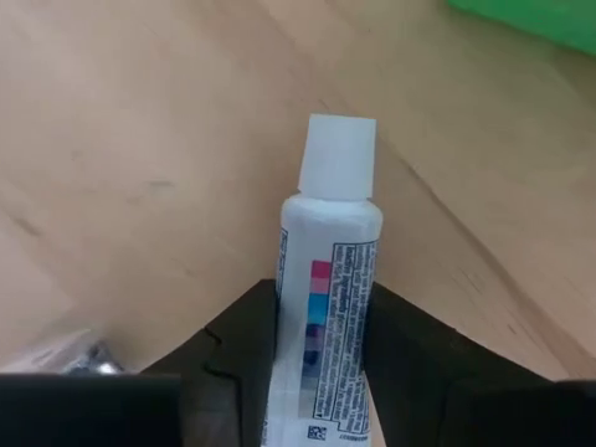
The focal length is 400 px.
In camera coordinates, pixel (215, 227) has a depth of 4 inches.
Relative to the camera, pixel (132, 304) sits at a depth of 4 inches.
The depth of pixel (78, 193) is 4 inches.
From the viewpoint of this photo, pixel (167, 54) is 4 inches away.
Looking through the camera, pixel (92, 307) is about 4 inches away.
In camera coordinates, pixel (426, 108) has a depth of 4 inches.
